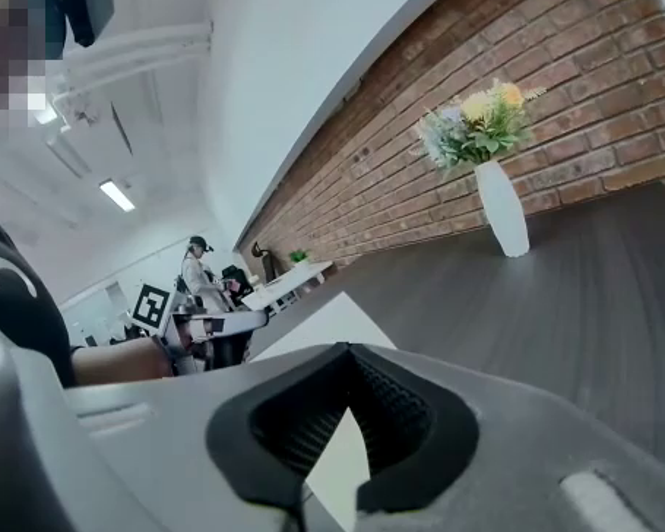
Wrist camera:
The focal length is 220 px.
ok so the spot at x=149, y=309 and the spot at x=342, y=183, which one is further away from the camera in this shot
The spot at x=342, y=183 is the farther one.
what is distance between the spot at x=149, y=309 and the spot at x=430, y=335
Around 41.9 centimetres, point to point.
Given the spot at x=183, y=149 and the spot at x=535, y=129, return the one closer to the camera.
The spot at x=535, y=129, I think.
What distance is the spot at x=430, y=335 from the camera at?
Estimated at 34.6 centimetres.
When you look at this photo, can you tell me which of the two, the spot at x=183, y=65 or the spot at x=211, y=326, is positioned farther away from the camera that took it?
The spot at x=183, y=65 is further away.
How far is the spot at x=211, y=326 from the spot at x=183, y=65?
The distance is about 257.9 centimetres.
